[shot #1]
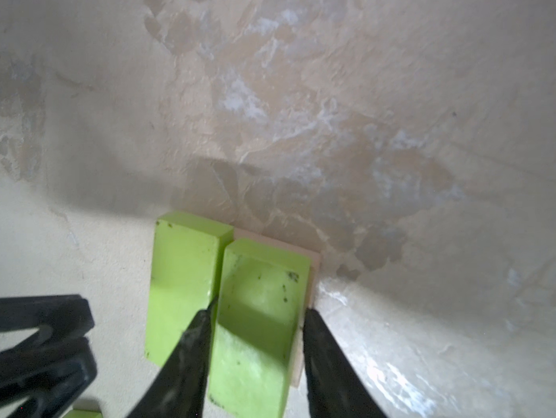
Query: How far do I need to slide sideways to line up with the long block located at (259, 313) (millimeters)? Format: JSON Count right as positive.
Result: {"right_mm": 2}
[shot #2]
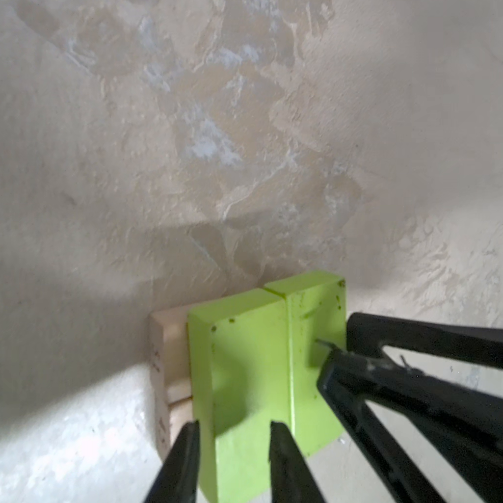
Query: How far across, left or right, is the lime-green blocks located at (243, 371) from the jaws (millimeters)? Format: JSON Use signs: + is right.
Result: {"right_mm": 3}
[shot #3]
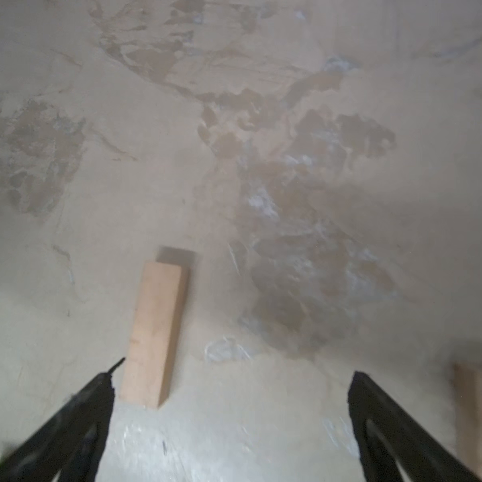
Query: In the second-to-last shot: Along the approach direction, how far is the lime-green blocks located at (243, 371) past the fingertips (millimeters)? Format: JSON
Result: {"estimate_mm": 11}
